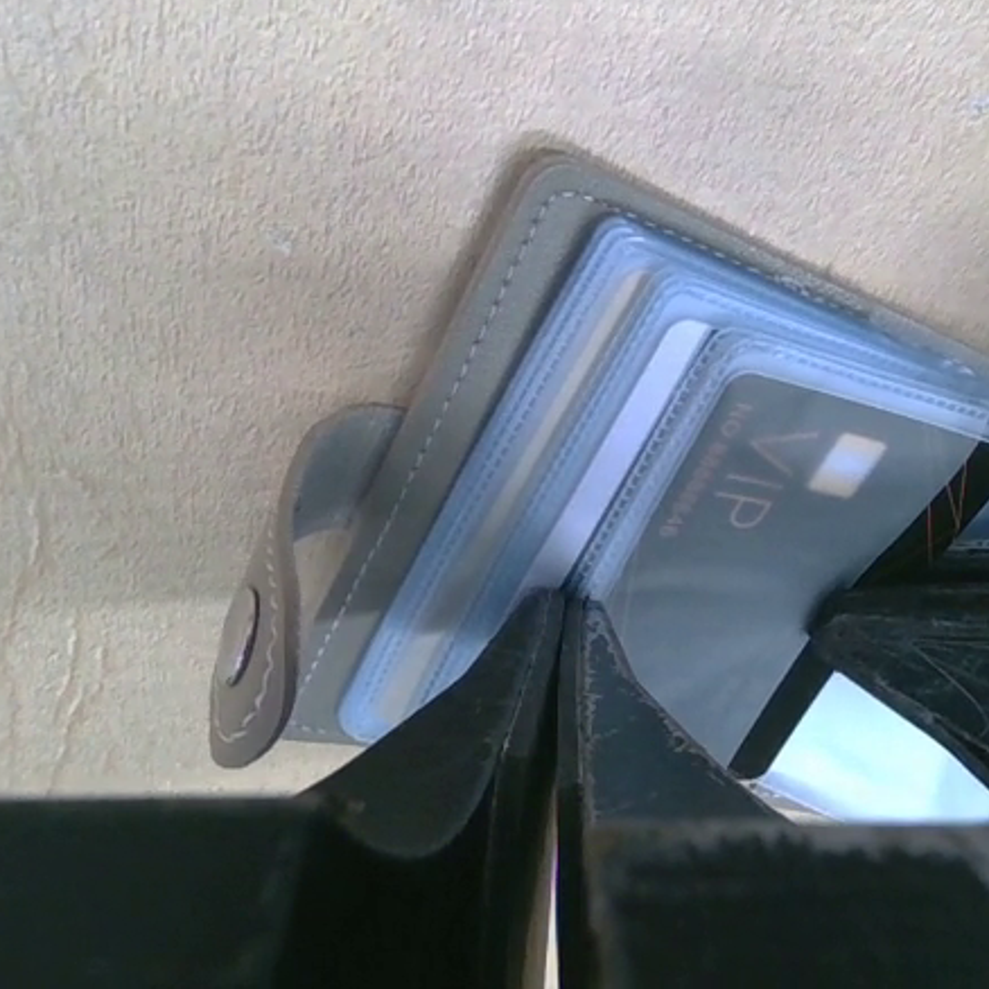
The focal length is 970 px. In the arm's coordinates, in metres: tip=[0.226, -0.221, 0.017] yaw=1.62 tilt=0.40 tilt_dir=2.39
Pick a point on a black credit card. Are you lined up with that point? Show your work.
Black credit card: pixel (809, 475)
Going straight down, the gripper lands at: (543, 564)
Gap right in the picture ≈ 0.040 m
Gap up in the picture ≈ 0.017 m
Picture right, in the arm's axes = (cos(yaw), sin(yaw)) = (cos(1.62), sin(1.62)) = (-0.049, 0.999)
Picture up, in the arm's axes = (-sin(yaw), cos(yaw)) = (-0.999, -0.049)
Move = gap right × picture right + gap up × picture up = 0.040 × (-0.049, 0.999) + 0.017 × (-0.999, -0.049) = (-0.019, 0.039) m
New position = tip + move = (0.226, -0.221) + (-0.019, 0.039) = (0.207, -0.182) m
Length of the move = √((-0.019)² + 0.039²) = 0.043 m
Lined up (within 0.02 m)? 0.043 ≥ 0.02, so no
